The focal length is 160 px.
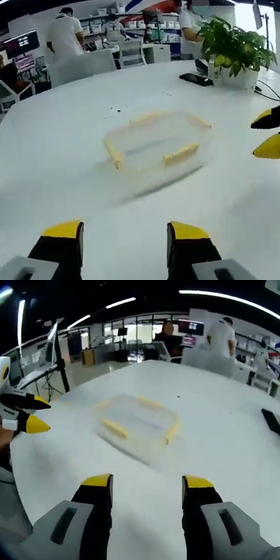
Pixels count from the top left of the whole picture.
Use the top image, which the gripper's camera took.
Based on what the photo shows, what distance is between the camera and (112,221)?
0.217 meters

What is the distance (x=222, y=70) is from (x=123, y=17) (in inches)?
217.15

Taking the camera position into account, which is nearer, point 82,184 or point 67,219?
point 67,219

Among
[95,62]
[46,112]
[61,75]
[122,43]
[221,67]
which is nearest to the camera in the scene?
[46,112]

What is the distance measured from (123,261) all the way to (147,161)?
0.614 feet

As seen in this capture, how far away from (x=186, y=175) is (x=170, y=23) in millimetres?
6018

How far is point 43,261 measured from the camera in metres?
0.046

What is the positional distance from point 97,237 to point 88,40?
18.710 feet

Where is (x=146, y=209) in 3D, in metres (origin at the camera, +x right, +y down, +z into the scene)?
(0.011, 0.104, 0.232)

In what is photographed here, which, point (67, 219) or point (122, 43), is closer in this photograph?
point (67, 219)

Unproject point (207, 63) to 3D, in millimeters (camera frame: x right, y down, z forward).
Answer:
(361, -403, 745)

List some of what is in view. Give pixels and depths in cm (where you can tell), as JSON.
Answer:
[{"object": "potted plant", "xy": [233, 45], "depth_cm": 52.0}, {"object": "dark phone", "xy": [194, 78], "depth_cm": 70.8}, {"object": "clear plastic food container", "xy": [156, 140]}, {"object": "white table", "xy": [74, 157], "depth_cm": 33.7}]

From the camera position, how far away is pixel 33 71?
288.9 centimetres

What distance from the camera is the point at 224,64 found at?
573mm

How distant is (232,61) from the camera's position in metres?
0.546

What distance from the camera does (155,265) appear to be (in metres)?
0.161

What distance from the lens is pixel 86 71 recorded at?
0.960 metres

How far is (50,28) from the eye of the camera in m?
1.659
